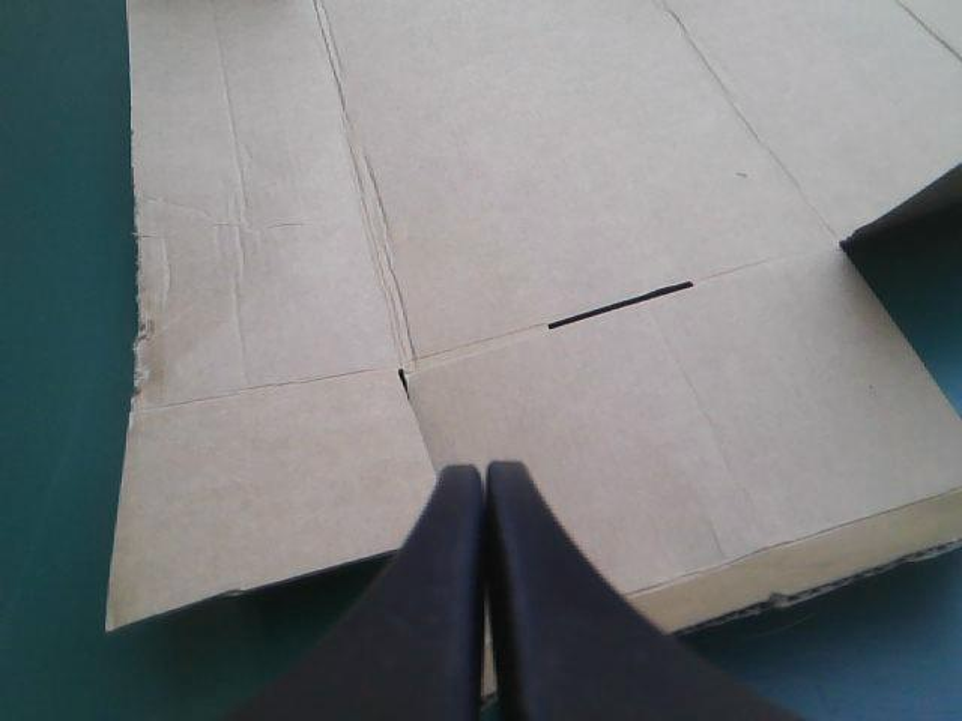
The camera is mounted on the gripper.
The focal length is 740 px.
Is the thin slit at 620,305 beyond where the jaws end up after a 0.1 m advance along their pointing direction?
Yes
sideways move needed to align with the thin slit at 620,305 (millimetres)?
58 mm right
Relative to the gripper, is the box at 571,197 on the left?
No
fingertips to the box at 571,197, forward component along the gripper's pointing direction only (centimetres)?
~22.6 cm
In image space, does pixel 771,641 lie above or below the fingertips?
Below
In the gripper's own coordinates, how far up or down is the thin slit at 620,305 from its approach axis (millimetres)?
27 mm down
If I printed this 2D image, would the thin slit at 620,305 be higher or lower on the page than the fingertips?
Higher
